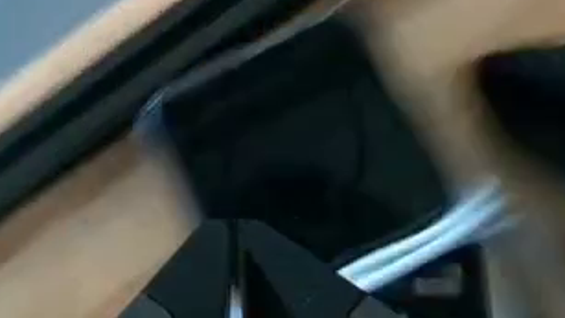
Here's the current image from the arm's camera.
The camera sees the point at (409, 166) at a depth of 18.2 cm.
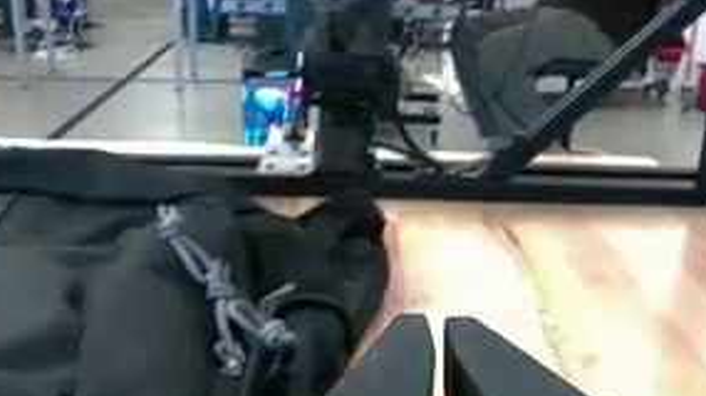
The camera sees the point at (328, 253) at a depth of 51.0 cm.
